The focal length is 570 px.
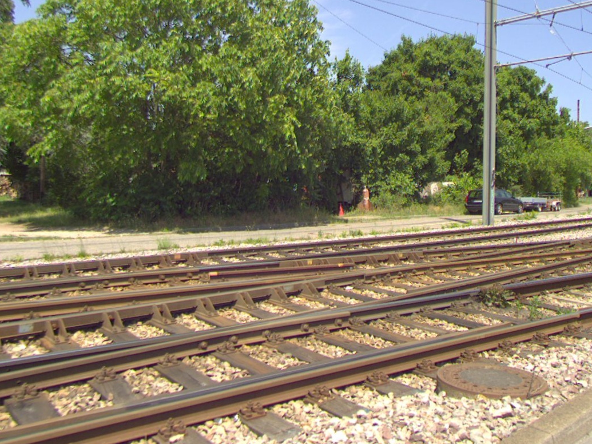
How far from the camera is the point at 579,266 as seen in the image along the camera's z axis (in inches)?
450

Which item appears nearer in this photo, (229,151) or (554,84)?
(229,151)

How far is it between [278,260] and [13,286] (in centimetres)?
466

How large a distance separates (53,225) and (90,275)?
1358cm

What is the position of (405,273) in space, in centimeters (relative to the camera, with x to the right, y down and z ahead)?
(188, 84, 990)

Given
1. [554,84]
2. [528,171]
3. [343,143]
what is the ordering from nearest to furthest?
[343,143], [528,171], [554,84]

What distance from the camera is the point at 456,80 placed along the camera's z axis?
4075 cm

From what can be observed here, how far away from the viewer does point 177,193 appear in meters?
19.7

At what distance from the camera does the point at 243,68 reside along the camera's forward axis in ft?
59.0

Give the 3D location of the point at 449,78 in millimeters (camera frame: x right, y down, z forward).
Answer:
(11180, -10102, 41222)

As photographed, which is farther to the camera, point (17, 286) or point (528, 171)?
point (528, 171)

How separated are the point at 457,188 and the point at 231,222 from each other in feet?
60.8

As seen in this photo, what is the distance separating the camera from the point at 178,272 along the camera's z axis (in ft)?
29.5

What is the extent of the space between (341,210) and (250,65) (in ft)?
45.4

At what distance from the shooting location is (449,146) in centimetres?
3758

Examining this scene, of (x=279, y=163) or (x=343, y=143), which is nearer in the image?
(x=279, y=163)

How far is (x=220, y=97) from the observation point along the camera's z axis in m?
17.7

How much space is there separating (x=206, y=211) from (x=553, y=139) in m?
30.9

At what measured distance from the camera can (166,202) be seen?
1967cm

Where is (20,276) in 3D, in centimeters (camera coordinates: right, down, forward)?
(-434, 81, 891)

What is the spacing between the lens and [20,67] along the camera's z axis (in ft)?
64.5

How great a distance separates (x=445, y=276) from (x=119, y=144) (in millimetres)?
12062

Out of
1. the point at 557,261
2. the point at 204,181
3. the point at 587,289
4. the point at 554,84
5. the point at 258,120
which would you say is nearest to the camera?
the point at 587,289
